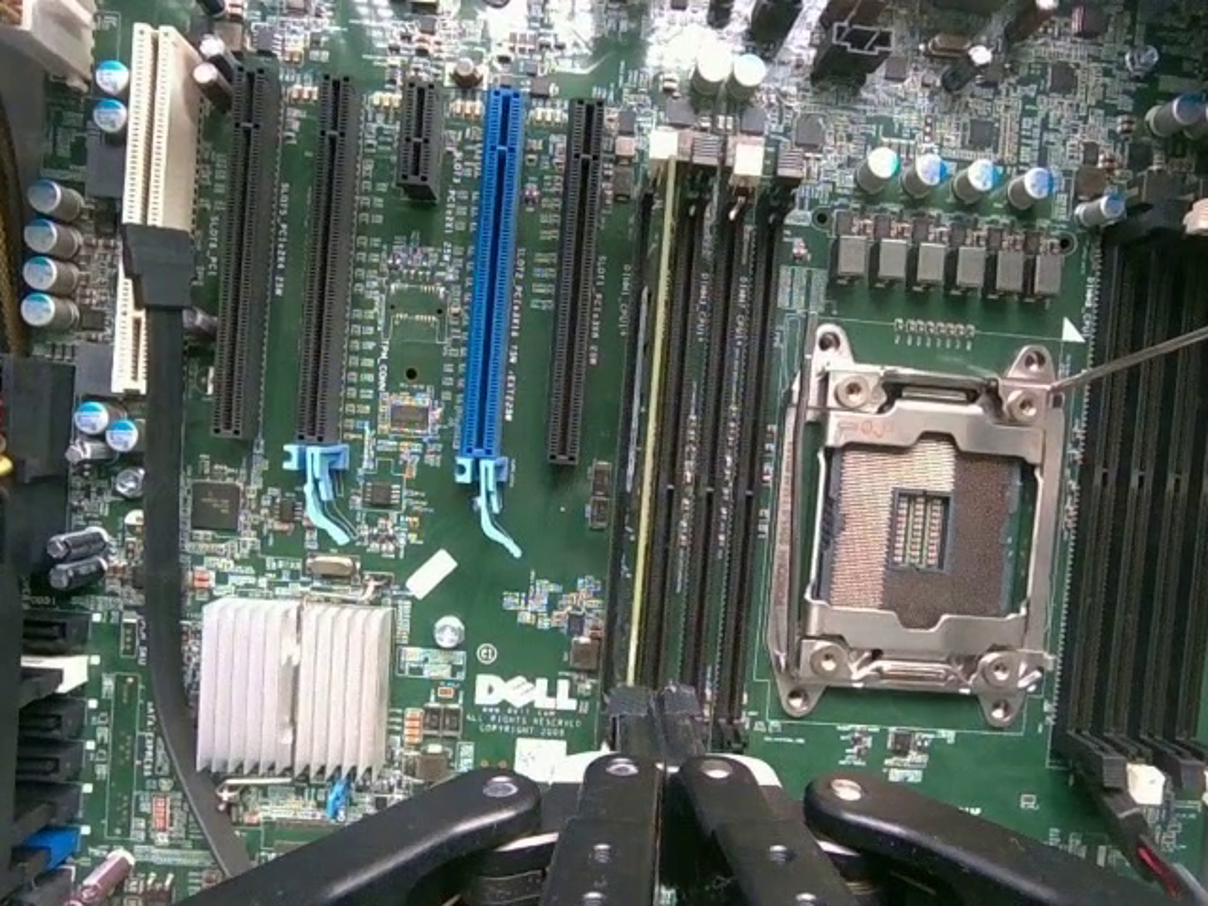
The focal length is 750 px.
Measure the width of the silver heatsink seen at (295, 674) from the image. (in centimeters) 4.5 centimeters.
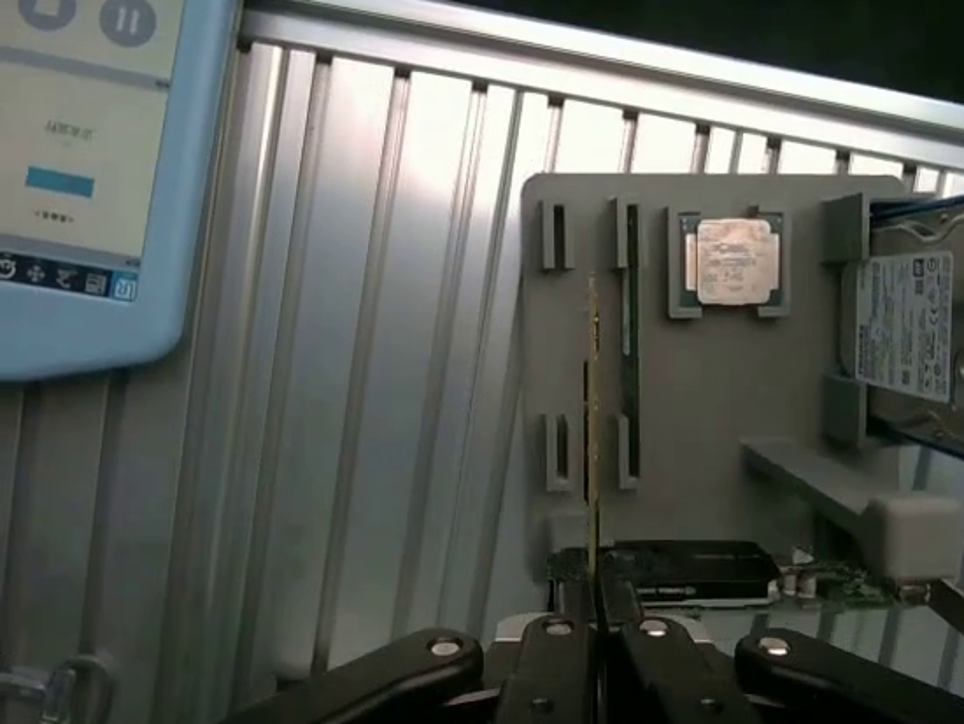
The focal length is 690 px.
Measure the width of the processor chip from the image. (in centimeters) 4.4 centimeters.
